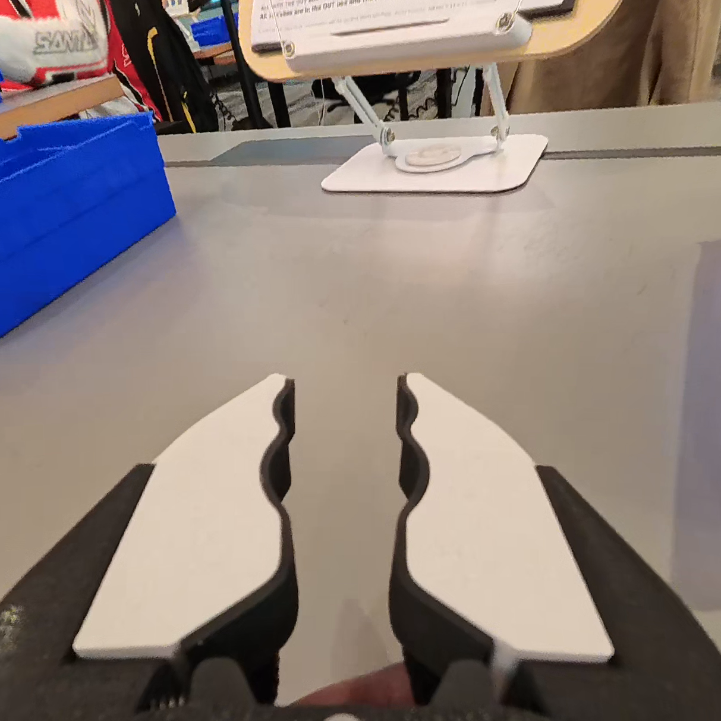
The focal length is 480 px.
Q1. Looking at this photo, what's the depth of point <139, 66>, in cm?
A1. 151.4 cm

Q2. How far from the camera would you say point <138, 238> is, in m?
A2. 0.532 m

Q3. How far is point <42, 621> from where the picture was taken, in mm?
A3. 60 mm

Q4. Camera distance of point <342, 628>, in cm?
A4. 17.2 cm

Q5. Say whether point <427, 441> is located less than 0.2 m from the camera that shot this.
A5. yep

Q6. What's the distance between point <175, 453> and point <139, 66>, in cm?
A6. 178.0 cm

